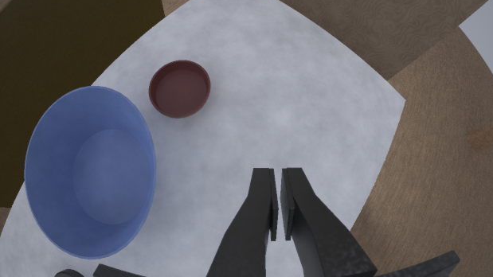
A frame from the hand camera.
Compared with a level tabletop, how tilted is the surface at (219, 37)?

0 degrees.

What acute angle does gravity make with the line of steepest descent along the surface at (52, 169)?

20 degrees.

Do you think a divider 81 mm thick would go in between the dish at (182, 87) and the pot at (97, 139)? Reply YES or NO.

NO.

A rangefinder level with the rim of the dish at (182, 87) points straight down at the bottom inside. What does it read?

18 mm.

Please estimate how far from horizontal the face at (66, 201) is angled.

69 degrees.

